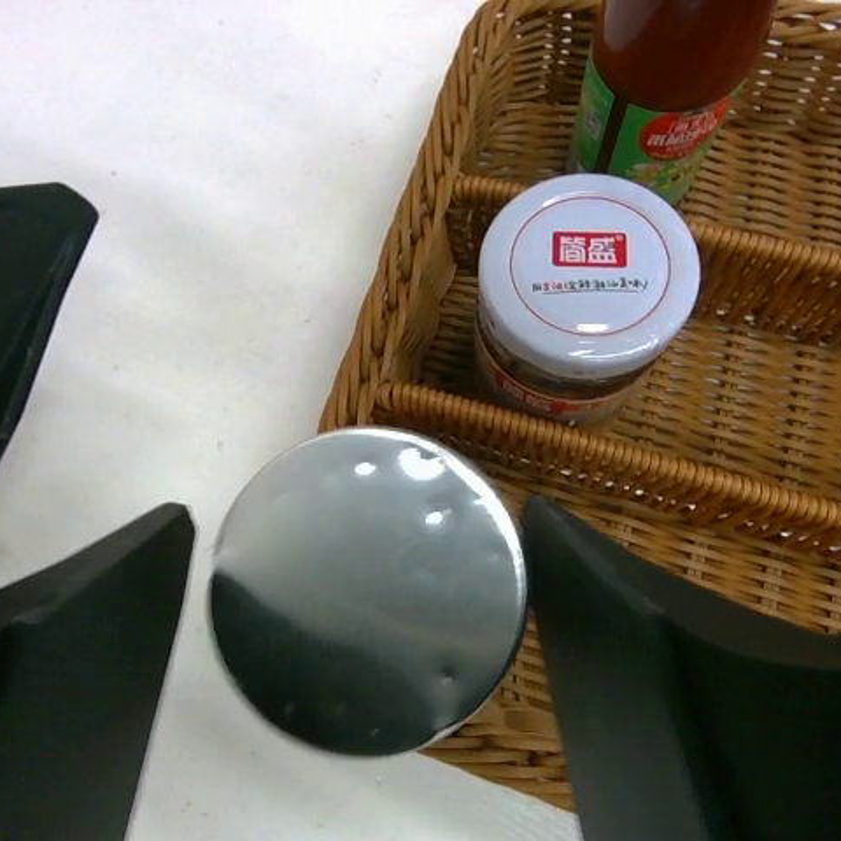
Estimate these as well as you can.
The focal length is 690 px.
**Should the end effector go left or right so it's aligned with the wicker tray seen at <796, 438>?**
right

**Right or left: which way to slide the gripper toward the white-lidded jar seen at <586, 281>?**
right

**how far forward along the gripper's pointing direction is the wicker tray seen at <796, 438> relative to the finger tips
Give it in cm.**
8.6 cm

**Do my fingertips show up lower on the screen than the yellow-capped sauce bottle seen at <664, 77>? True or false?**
true

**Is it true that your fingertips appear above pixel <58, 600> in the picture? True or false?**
true

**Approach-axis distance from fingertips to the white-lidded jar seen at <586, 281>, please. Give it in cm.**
7.4 cm

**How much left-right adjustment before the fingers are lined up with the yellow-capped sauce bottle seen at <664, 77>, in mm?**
94 mm right

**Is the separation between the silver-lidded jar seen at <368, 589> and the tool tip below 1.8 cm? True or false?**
false

